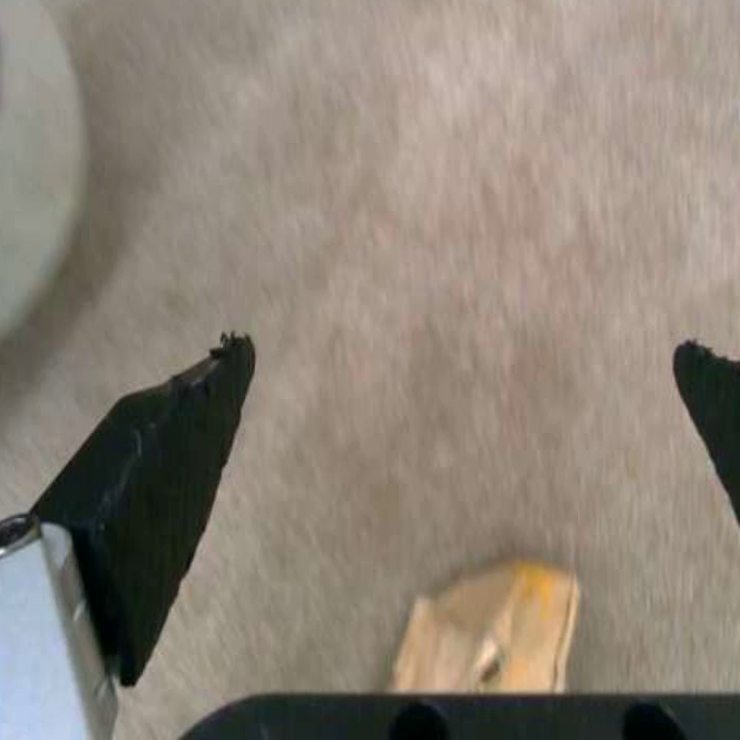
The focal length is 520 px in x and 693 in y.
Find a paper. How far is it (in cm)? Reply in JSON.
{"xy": [495, 634], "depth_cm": 24.7}
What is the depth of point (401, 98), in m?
0.419
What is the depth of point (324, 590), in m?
0.304
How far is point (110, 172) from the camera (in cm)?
40.8
